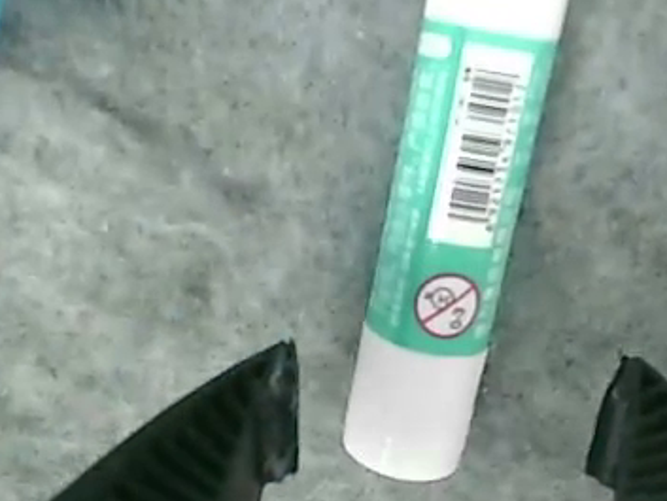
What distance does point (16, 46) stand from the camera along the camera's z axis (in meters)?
0.129

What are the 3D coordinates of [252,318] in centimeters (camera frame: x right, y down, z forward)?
(-1.4, 1.1, 14.3)

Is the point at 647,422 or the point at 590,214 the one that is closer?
the point at 647,422

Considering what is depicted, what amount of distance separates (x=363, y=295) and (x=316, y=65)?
3.9cm

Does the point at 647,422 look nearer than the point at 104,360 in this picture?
Yes

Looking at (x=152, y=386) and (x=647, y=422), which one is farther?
(x=152, y=386)

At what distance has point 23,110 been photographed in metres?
0.132

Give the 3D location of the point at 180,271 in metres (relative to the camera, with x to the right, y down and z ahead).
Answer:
(-0.025, 0.003, 0.140)

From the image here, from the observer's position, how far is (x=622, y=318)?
14.4 cm

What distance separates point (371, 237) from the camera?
0.458 ft

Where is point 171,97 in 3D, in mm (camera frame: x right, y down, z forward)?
(-25, -24, 132)

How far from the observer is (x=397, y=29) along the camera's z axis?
13.0 cm

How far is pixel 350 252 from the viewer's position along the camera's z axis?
140 mm

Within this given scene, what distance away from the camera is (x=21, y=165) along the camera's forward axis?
0.135 metres

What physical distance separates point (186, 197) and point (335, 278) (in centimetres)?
2.8

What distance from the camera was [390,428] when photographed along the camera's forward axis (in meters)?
0.131

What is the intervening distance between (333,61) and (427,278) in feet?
0.121

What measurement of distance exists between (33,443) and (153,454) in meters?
0.055

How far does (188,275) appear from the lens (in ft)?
0.461

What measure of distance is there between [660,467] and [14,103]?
0.343 feet

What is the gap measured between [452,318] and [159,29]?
0.202ft
